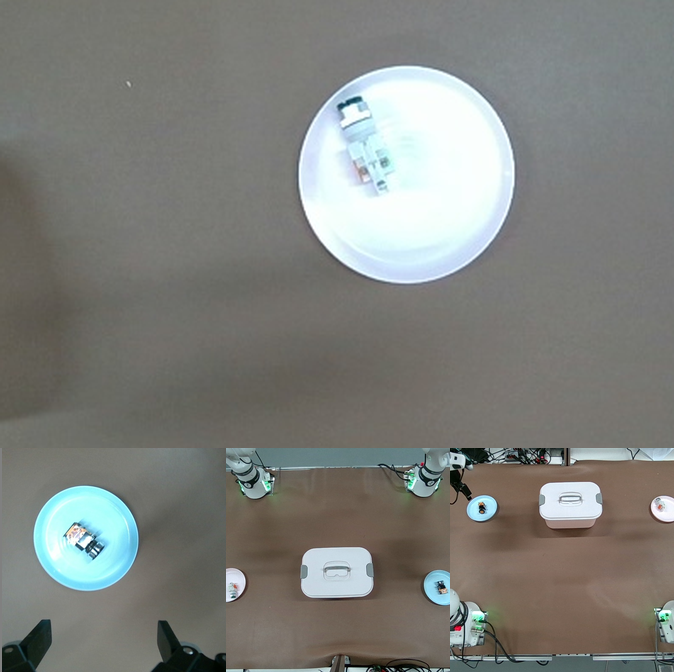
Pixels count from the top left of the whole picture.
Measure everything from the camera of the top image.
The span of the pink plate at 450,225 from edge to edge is 18 cm.
